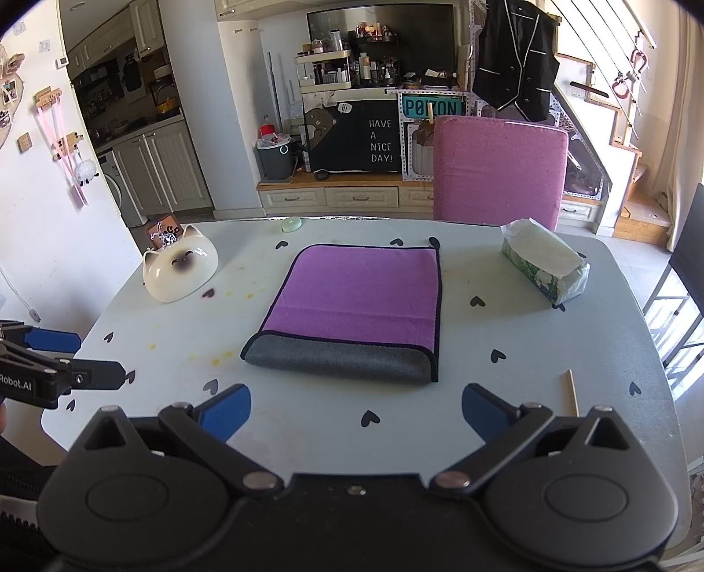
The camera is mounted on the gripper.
Operator: Where along the depth axis is point (221,186), counting from the camera in m? Number only.
Robot: 2.16
Operator: Where along the depth axis is point (469,474), counting from the camera in m? Number only.
Robot: 0.06
Operator: Where along the depth axis is point (511,269), counting from the camera in m? Number only.
Robot: 0.59
Operator: Where along the depth axis is point (520,88), counting from the camera in m? Number only.
Robot: 1.29
Operator: Where along the depth axis is point (515,76), counting from the camera in m? Number only.
Robot: 1.24
Operator: Where along the depth axis is point (599,210), counting from the camera in m? Number only.
Robot: 1.75
